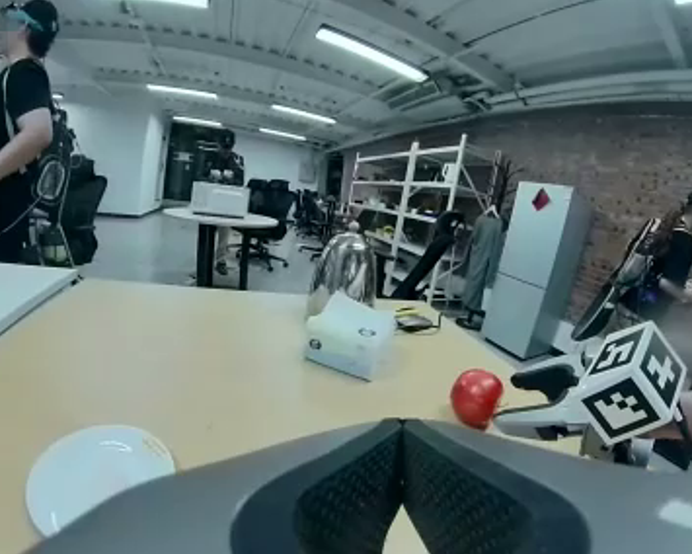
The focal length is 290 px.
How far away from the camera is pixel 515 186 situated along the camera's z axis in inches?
112.36

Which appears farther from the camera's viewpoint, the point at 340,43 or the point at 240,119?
the point at 240,119

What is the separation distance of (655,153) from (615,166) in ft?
1.27

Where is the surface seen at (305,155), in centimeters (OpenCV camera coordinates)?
(-80.8, -228.4, 535.0)

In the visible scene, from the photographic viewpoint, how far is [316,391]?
430mm

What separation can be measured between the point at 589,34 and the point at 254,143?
200.14 inches

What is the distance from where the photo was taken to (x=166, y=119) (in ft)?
17.48

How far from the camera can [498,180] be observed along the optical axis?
3.03m

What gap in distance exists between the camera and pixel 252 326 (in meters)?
0.60

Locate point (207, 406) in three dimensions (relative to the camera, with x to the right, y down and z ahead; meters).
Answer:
(-0.186, 0.169, 0.361)

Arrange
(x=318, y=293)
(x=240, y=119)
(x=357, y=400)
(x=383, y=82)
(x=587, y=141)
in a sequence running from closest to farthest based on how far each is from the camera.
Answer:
(x=357, y=400) < (x=318, y=293) < (x=587, y=141) < (x=383, y=82) < (x=240, y=119)

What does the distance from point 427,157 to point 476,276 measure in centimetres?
184.7

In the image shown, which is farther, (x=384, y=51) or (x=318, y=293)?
(x=384, y=51)

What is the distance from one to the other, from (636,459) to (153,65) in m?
6.05

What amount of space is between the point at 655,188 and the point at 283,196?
158.44 inches

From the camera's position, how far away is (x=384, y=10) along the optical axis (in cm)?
202.0

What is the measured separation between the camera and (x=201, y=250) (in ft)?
7.87

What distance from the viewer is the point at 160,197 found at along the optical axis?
578.0 cm

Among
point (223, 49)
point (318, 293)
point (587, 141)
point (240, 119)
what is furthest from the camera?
point (240, 119)

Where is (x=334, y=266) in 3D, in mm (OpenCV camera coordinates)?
(-25, -23, 625)

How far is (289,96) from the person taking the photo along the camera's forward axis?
15.427 feet

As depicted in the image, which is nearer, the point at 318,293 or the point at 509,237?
the point at 318,293

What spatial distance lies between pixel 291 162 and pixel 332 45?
8.285ft
